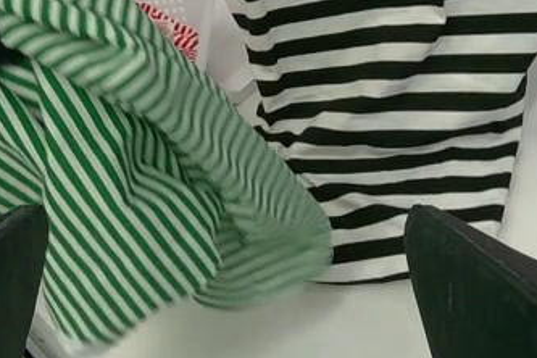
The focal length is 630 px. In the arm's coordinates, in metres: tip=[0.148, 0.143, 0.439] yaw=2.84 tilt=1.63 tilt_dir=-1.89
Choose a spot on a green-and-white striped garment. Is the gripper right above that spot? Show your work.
Green-and-white striped garment: pixel (170, 203)
Going straight down, the gripper lands: below the picture
Offset right in the picture ≈ -0.076 m
Offset up in the picture ≈ 0.145 m
Picture right, in the arm's axes = (cos(yaw), sin(yaw)) = (cos(2.84), sin(2.84)) = (-0.955, 0.297)
Picture up, in the arm's axes = (-sin(yaw), cos(yaw)) = (-0.297, -0.955)
Move = offset right * picture right + offset up * picture up = -0.076 * (-0.955, 0.297) + 0.145 * (-0.297, -0.955) = (0.030, -0.161) m
Target = tip + move = (0.148, 0.143) + (0.030, -0.161) = (0.178, -0.018) m
Distance to move = sqrt(0.030^2 + (-0.161)^2) = 0.164 m
Lined up (within 0.02 m)? 0.164 >= 0.02, so no
